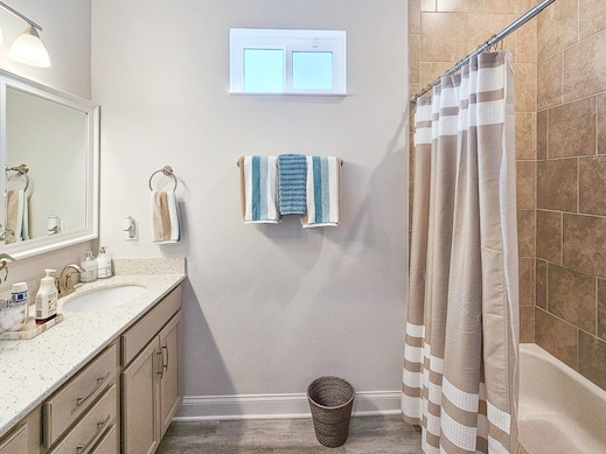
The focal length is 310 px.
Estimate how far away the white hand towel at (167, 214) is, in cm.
163.3
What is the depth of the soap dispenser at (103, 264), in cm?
164.6
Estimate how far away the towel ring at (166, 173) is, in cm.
171.6
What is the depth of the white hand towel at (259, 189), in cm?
163.3
